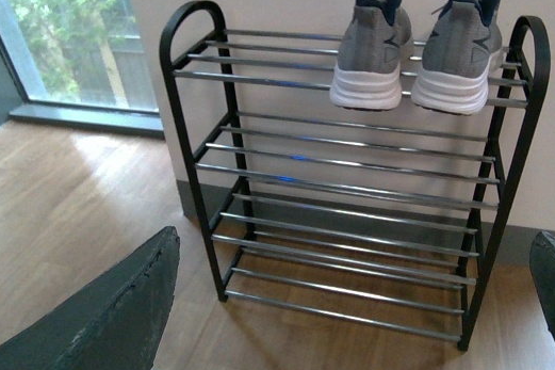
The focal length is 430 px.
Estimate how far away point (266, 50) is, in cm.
65.2
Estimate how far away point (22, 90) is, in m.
1.421
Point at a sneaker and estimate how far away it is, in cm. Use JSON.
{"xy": [378, 37], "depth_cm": 46.9}
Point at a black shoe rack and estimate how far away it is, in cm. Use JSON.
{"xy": [333, 243], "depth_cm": 93.5}
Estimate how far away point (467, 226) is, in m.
0.814
